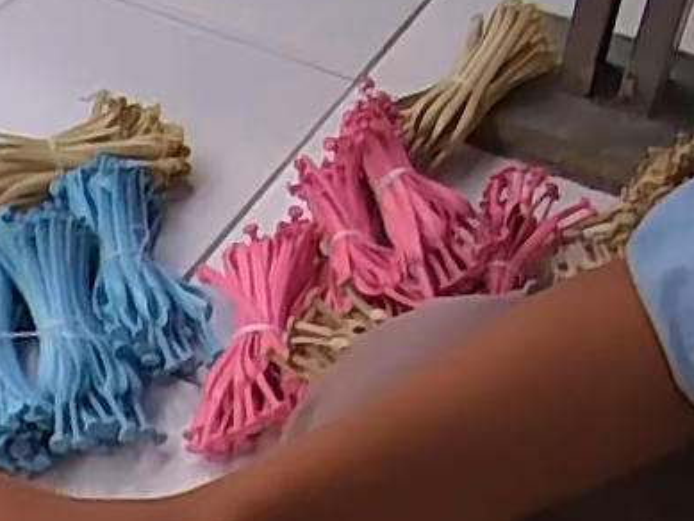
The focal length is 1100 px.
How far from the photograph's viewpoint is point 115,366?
79.9 cm

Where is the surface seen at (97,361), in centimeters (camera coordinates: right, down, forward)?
(-17.9, 7.2, 79.9)

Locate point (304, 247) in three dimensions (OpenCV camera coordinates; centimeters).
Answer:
(-3.4, -1.1, 87.3)

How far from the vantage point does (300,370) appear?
78.1cm

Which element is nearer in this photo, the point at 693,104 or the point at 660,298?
the point at 660,298

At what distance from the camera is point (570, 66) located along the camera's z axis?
3.250 feet

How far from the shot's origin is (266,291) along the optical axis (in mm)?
859

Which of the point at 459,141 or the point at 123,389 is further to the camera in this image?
the point at 459,141

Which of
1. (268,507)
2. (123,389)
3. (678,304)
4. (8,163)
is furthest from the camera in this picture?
(8,163)

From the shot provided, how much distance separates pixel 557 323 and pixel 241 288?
55.6cm

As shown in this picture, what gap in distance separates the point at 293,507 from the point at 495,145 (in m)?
0.745

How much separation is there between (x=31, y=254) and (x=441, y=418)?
0.589m

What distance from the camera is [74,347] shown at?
2.629 feet

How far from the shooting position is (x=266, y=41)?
169.3 centimetres

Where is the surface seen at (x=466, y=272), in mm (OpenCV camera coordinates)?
(92, 9, 838)

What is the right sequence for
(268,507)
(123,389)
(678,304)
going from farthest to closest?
(123,389), (678,304), (268,507)

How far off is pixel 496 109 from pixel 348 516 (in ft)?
2.409

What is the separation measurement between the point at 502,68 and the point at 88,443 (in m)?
0.484

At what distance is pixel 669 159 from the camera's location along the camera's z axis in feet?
2.792

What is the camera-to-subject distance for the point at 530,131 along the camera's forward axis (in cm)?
99.6

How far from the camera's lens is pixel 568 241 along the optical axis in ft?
2.916

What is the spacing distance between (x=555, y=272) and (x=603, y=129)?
174 mm

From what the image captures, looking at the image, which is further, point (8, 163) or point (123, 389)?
point (8, 163)
